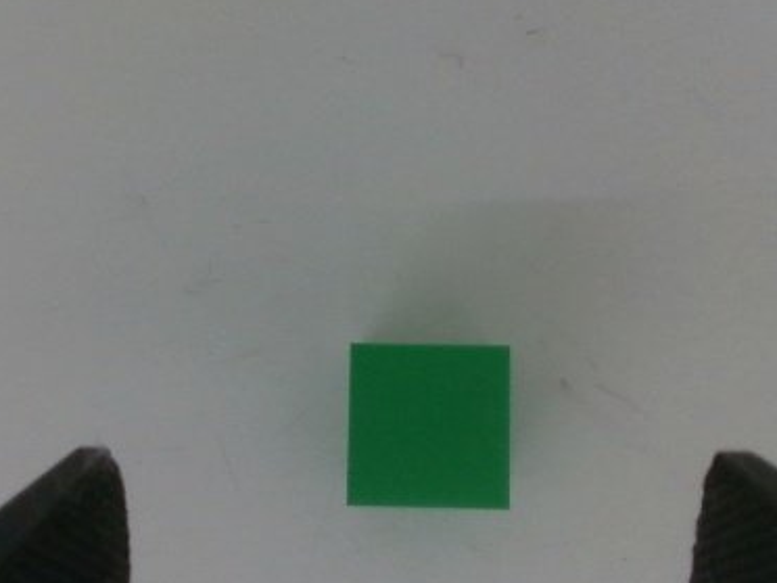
**Question:** How far off is the green cube located at <427, 389> from the hand's fingertips, in cm? Return JSON.
**Answer:** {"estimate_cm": 16.8}

